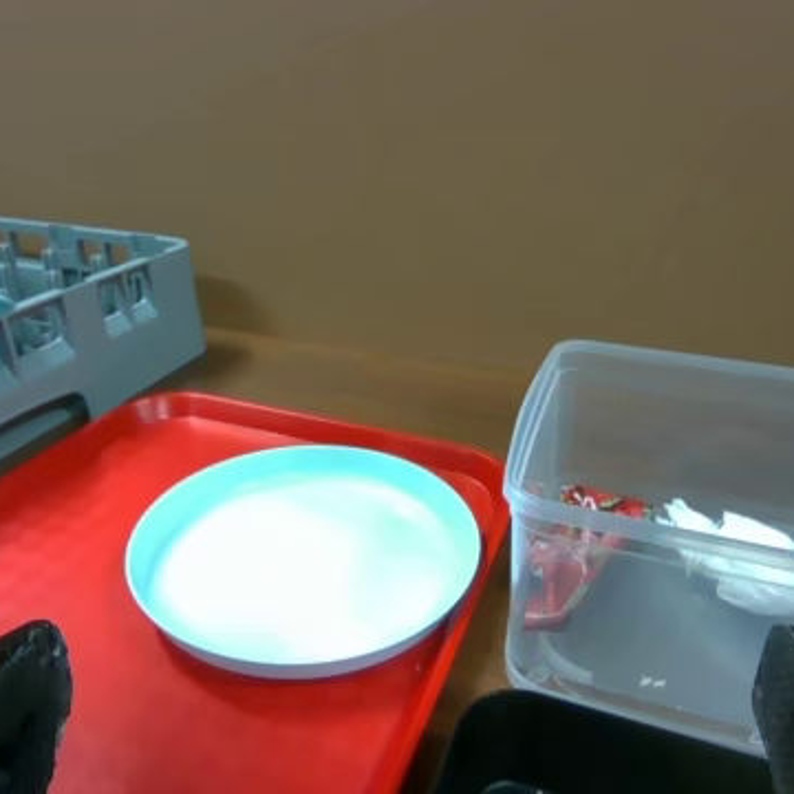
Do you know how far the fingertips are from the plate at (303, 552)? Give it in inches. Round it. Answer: approx 12 inches
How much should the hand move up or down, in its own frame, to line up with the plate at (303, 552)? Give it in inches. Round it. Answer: down: 7 inches
